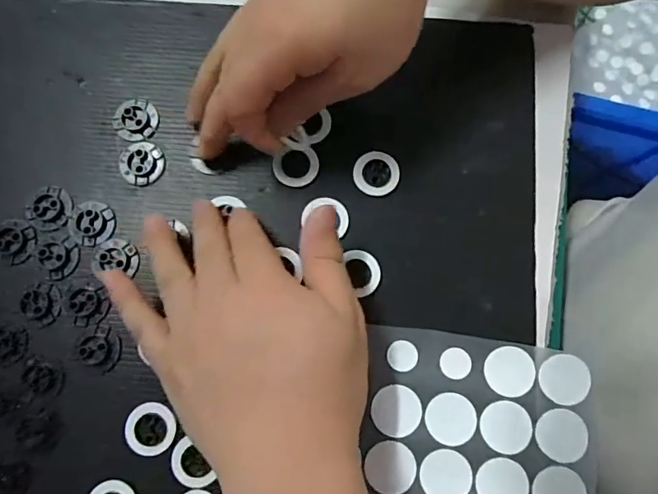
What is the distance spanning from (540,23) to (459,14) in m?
0.054

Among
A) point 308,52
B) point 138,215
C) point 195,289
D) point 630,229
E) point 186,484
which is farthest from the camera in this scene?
point 630,229

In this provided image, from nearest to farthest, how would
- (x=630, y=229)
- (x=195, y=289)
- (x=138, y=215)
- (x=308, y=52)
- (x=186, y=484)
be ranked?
(x=308, y=52) → (x=195, y=289) → (x=186, y=484) → (x=138, y=215) → (x=630, y=229)

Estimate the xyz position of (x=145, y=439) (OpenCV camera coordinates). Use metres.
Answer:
(-0.103, 0.108, 0.266)

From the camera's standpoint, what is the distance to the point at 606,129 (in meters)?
0.543

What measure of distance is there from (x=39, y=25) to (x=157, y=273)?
206mm

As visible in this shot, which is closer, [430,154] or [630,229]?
[430,154]

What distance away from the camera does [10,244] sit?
0.288 metres

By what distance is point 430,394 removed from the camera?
0.885 feet

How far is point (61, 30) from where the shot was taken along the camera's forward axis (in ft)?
1.043

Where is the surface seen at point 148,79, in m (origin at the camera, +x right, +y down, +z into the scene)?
(-0.121, -0.112, 0.315)

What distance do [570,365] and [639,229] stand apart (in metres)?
0.133

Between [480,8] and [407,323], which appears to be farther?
[480,8]

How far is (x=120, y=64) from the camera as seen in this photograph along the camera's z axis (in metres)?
0.316

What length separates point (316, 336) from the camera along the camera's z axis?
0.687 feet

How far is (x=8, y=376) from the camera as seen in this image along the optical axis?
27.4 cm

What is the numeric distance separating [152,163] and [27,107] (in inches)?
3.72

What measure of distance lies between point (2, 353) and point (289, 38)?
0.244 meters

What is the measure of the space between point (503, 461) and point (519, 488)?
0.016 metres

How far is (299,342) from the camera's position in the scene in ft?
0.671

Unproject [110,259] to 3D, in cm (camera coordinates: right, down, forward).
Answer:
(-13.2, 0.8, 28.5)

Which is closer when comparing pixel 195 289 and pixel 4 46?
pixel 195 289

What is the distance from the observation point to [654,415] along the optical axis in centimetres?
25.8
